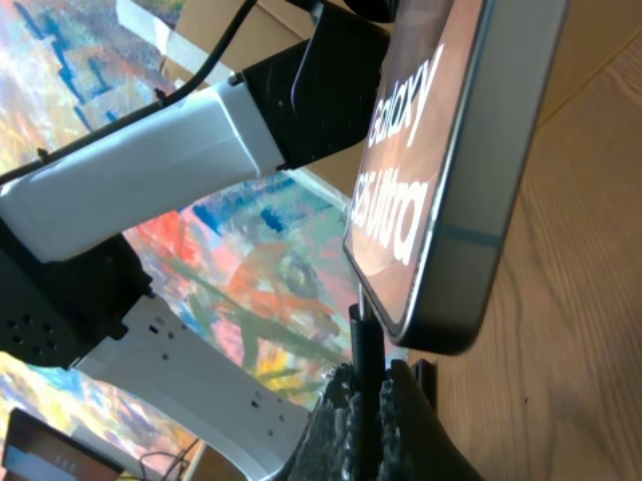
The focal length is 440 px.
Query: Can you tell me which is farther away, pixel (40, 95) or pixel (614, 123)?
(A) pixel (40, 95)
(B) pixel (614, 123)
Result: (A) pixel (40, 95)
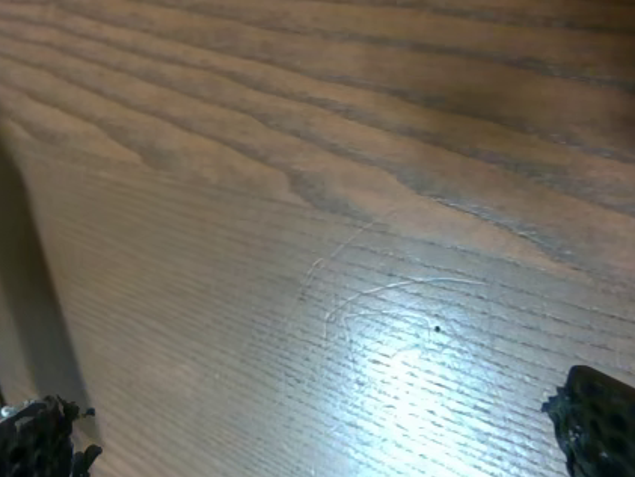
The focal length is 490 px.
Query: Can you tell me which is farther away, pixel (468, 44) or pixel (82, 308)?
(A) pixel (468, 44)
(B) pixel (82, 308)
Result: (B) pixel (82, 308)
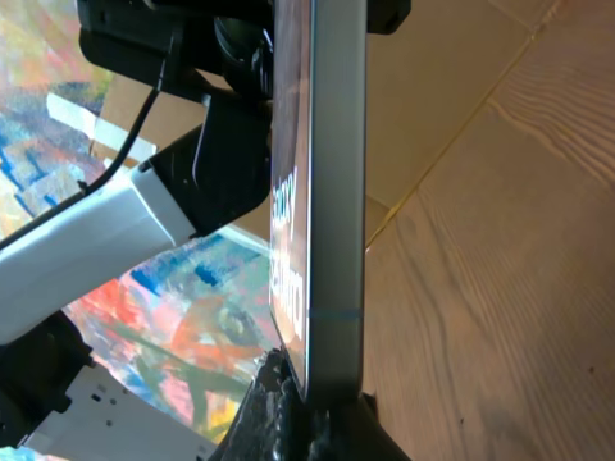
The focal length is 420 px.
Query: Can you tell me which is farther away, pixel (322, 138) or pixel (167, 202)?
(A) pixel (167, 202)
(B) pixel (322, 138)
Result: (A) pixel (167, 202)
